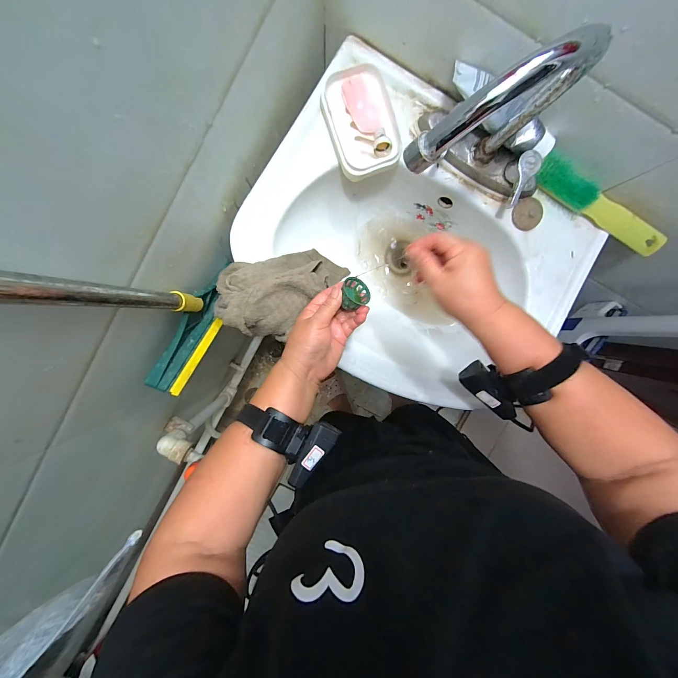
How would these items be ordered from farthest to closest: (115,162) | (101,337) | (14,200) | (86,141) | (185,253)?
1. (185,253)
2. (101,337)
3. (115,162)
4. (86,141)
5. (14,200)

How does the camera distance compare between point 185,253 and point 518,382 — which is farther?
point 185,253

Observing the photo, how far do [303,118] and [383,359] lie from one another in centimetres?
34.5

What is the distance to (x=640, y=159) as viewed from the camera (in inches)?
13.44

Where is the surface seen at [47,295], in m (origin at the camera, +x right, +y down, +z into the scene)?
(-0.182, -0.027, 0.182)

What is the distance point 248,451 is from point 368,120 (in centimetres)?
41.8

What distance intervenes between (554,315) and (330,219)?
37.5 cm

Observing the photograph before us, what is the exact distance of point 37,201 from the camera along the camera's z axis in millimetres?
189

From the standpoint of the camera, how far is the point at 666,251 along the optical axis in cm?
49.8

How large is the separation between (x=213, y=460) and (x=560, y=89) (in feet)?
1.48

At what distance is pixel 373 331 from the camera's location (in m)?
0.48

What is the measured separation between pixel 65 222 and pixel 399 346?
0.41 m

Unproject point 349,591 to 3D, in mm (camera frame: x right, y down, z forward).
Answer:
(6, 147, 169)

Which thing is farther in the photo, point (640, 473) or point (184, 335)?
point (184, 335)

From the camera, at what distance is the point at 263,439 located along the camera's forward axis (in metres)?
0.29

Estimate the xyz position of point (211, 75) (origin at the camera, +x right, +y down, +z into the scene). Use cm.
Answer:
(-10.8, -22.3, 24.6)

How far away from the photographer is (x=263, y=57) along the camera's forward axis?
12.11 inches

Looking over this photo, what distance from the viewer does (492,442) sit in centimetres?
114.1

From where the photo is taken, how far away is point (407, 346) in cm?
48.4

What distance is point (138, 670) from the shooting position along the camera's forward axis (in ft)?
0.59

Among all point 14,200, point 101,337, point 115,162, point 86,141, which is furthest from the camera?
point 101,337

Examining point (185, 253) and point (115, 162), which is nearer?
point (115, 162)

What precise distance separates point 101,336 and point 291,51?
39.0cm
